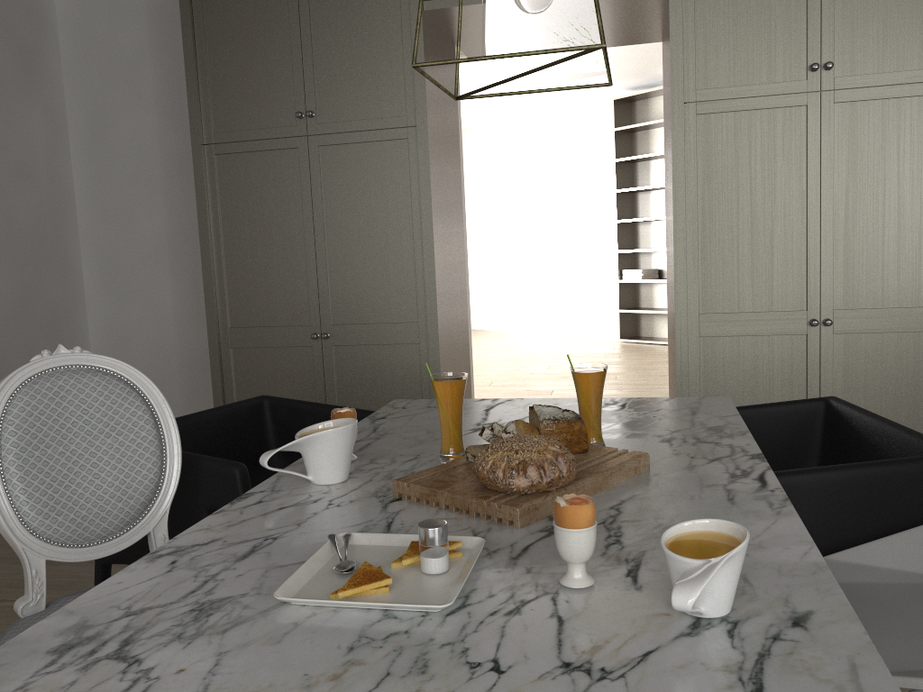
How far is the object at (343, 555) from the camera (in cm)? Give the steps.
Edges: (335, 534), (341, 574)
Actual size ≈ 5.1 cm
Apparent size = √((341 − 335)² + (574 − 534)²) = 40 px
Focal length ≈ 800 px
Distance from the camera = focal length × actual size / apparent size = 800 × 5.1 / 40 = 102.0 cm
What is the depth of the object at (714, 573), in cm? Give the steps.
Edges: (704, 518), (704, 618)
Actual size ≈ 10.1 cm
Apparent size = 618 − 518 = 100 px
Distance from the camera = focal length × actual size / apparent size = 800 × 10.1 / 100 = 80.8 cm
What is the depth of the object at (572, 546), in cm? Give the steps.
Edges: (573, 493), (579, 588)
Actual size ≈ 10.9 cm
Apparent size = √((579 − 573)² + (588 − 493)²) = 95 px
Distance from the camera = focal length × actual size / apparent size = 800 × 10.9 / 95 = 91.8 cm
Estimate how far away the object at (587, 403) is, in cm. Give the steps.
Edges: (589, 363), (589, 444)
Actual size ≈ 15.2 cm
Apparent size = 444 − 363 = 81 px
Distance from the camera = focal length × actual size / apparent size = 800 × 15.2 / 81 = 150.1 cm
